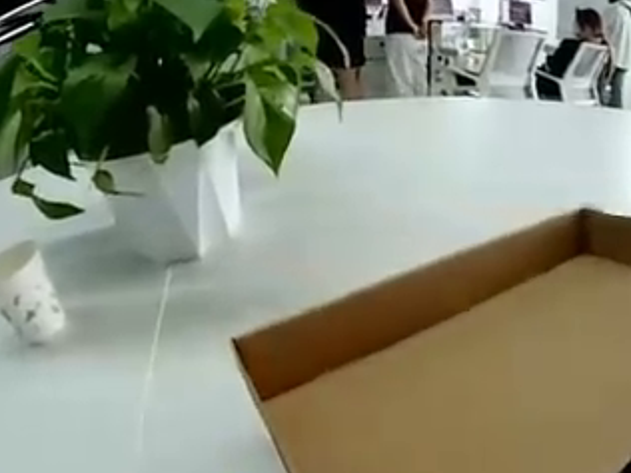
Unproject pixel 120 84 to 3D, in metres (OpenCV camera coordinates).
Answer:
(-0.134, -0.110, 0.259)

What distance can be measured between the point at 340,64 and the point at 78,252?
8.155 feet

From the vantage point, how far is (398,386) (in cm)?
19.7

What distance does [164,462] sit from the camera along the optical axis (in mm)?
226

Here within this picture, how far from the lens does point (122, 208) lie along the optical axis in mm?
380

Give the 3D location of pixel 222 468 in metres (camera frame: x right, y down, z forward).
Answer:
(-0.058, 0.137, 0.222)

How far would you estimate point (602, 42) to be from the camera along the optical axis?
226.2 centimetres

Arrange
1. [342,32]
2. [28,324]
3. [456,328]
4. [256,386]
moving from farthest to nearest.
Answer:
[342,32]
[28,324]
[456,328]
[256,386]

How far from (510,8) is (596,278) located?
398.9cm

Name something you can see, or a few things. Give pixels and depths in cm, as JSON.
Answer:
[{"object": "paper cup", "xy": [30, 296], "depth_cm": 30.6}, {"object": "potted plant", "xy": [146, 72], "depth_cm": 28.9}]

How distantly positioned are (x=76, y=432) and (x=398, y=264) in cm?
30.6

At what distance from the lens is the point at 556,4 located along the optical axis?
4.354m

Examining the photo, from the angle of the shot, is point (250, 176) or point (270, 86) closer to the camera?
point (270, 86)

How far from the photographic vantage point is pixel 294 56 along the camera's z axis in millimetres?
407

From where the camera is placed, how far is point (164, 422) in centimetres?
25.3

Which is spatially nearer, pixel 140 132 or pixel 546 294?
pixel 546 294

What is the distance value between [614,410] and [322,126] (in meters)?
0.704

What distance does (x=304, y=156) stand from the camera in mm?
640
